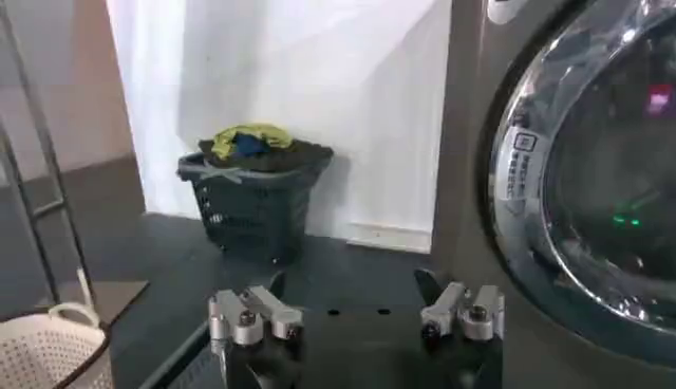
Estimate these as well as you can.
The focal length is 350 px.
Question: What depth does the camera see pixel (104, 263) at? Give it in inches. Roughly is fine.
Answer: About 50 inches

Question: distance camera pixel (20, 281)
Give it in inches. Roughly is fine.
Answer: About 46 inches

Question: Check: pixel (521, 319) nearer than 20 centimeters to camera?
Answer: No

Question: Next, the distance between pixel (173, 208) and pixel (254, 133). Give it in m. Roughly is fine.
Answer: About 0.79 meters

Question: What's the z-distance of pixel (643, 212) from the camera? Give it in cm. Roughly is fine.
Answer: About 50 centimeters

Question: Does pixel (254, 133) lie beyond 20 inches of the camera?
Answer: Yes

